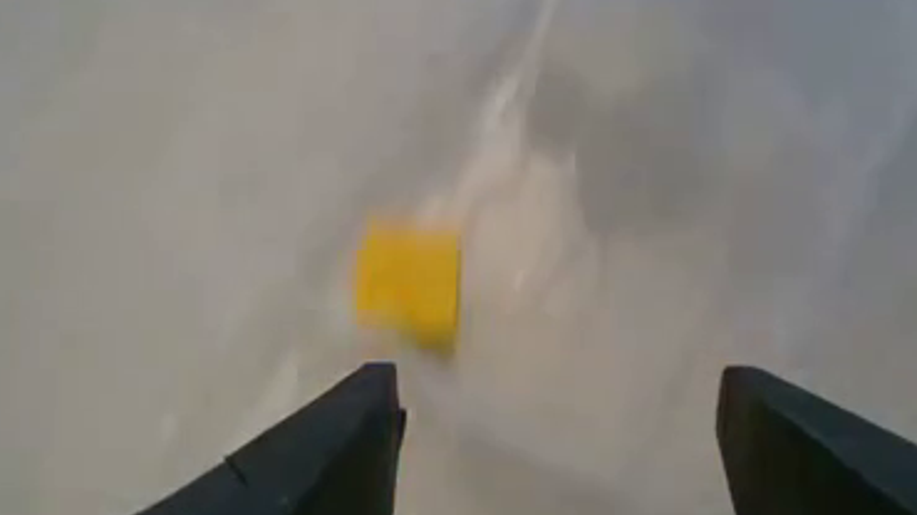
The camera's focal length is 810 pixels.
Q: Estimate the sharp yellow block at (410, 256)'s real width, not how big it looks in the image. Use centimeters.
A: 3.0 centimeters
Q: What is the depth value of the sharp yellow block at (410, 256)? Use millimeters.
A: 233 millimeters
